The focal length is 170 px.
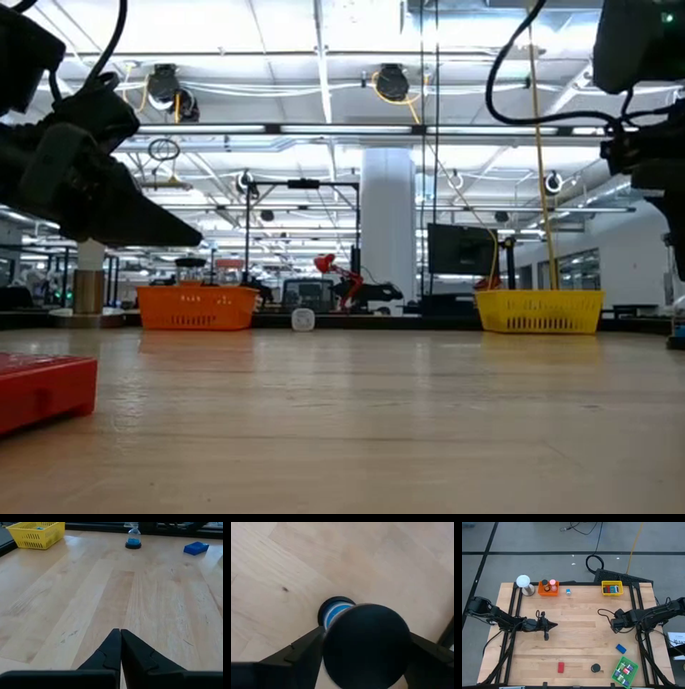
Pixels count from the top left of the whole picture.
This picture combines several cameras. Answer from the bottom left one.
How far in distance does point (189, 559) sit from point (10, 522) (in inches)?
170.48

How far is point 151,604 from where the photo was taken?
0.274 meters

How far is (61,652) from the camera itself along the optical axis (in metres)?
0.197

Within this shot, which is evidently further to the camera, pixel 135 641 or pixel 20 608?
pixel 20 608

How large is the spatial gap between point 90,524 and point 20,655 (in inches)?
21.48

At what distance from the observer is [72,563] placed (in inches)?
15.29

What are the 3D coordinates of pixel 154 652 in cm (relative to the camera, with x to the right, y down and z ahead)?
(1.9, 2.1, 7.3)

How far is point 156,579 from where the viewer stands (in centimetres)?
33.7

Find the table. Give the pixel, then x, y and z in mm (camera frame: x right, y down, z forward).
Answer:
(169,588), at (107, -31, 311)

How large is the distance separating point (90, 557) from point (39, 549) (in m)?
0.157

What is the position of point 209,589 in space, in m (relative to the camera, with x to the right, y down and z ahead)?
(0.179, -0.029, 0.312)

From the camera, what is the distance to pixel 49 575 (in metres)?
0.345

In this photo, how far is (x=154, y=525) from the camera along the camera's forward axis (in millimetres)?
561

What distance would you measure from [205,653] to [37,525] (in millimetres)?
590

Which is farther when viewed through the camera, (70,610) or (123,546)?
(123,546)

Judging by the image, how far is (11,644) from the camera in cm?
20.4

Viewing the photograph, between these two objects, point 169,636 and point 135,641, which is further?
point 169,636

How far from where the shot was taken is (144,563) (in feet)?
1.288
